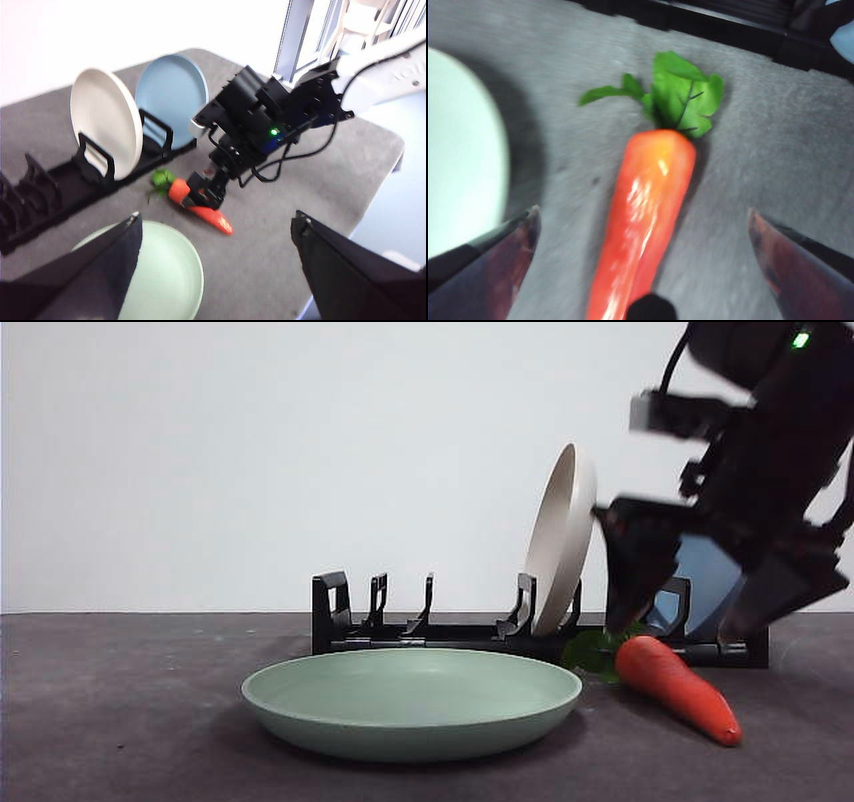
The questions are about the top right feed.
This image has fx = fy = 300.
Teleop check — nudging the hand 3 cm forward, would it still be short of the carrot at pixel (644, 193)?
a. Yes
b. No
b
